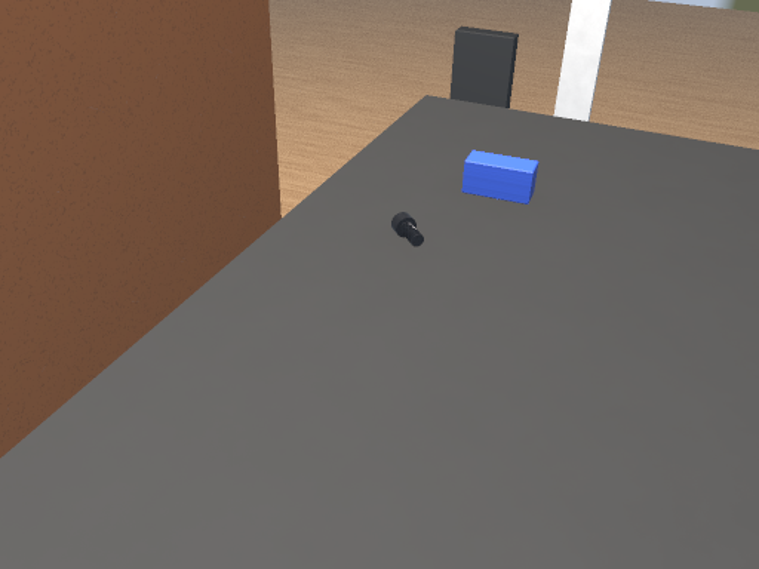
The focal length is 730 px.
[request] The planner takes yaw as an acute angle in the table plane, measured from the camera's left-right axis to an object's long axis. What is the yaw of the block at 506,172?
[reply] 21°
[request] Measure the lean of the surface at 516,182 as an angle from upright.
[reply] 0°
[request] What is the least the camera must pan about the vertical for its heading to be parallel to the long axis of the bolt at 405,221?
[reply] 23°
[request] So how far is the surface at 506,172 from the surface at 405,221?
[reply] 15.7 cm
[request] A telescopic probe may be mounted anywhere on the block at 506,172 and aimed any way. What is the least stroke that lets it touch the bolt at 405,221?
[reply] 11.8 cm
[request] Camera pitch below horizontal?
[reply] 34°
